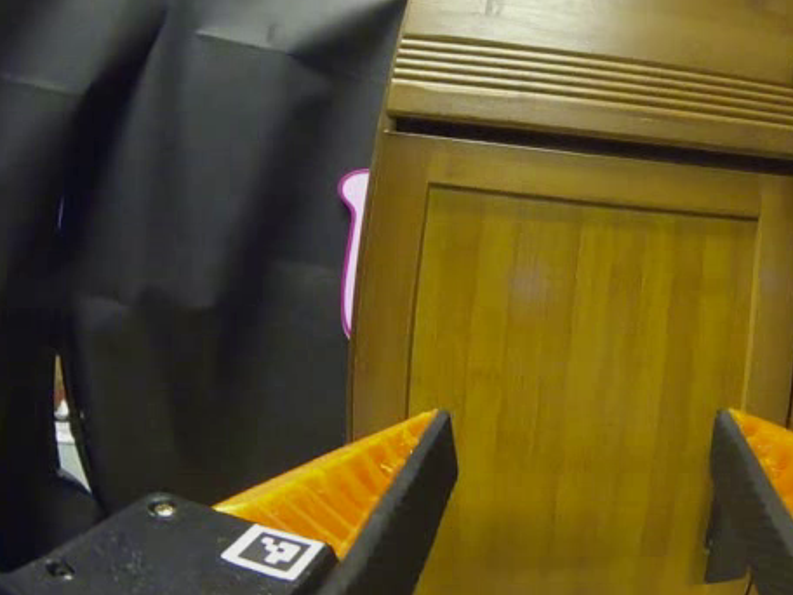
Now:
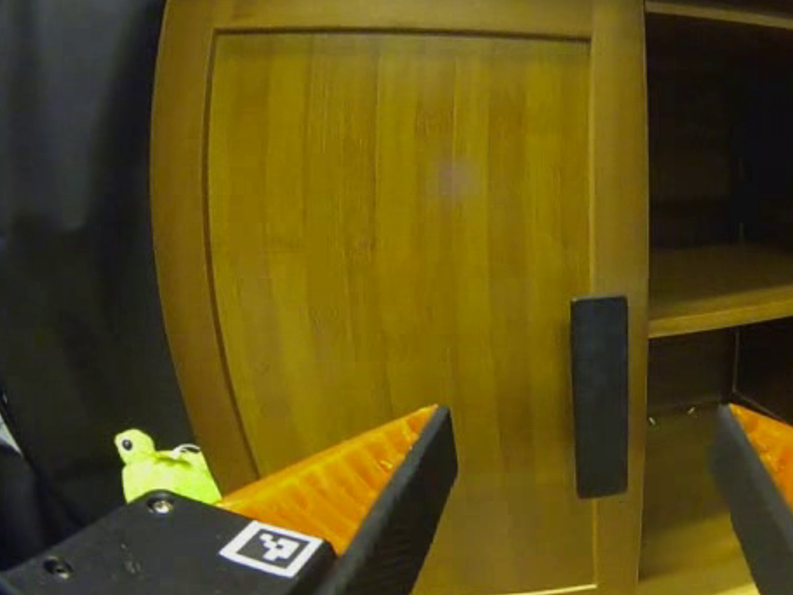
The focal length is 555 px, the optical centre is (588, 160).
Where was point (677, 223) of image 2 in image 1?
hidden
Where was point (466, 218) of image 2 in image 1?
[645, 364]
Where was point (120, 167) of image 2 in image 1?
[255, 256]
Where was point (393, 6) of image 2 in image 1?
[596, 180]
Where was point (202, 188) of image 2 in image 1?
[408, 324]
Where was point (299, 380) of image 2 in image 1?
[473, 488]
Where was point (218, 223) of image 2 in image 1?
[420, 354]
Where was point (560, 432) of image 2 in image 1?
[691, 538]
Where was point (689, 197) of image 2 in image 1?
out of view
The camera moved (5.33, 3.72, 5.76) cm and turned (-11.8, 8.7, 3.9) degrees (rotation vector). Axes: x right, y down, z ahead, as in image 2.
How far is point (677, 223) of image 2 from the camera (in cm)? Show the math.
In image 1: hidden, so can't triangulate
Depth ≈ 67.0 cm
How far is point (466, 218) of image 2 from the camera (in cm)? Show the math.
In image 1: (645, 364)
Lens distortion: too large to triangulate
Depth ≈ 27.4 cm
